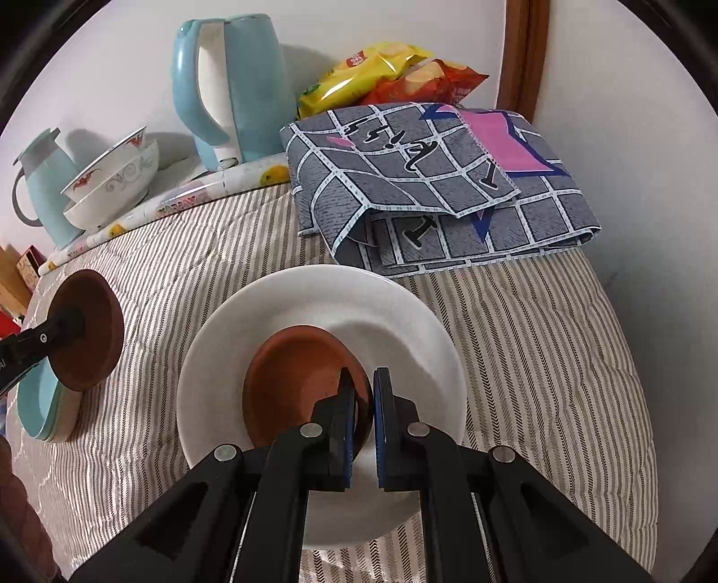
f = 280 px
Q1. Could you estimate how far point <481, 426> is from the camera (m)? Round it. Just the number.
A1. 0.14

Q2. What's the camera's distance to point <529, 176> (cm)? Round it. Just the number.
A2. 20

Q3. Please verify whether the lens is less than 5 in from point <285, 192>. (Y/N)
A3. N.

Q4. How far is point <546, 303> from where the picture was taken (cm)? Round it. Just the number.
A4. 18

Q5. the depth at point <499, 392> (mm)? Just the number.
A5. 151

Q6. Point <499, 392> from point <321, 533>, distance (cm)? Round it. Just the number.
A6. 13

